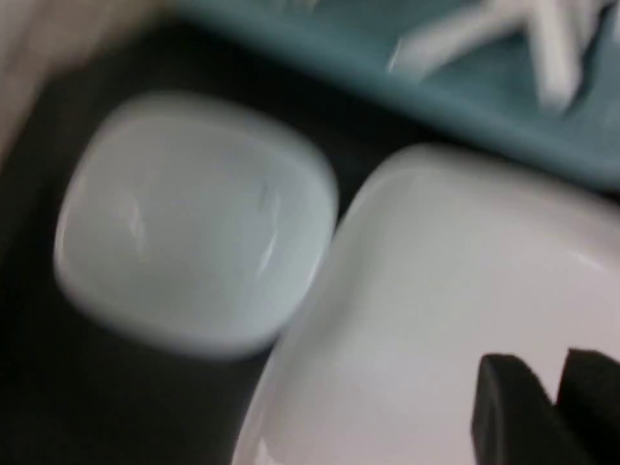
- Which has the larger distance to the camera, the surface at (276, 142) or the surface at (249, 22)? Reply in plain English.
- Probably the surface at (276, 142).
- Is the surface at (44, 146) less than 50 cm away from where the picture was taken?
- yes
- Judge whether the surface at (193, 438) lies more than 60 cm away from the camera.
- no
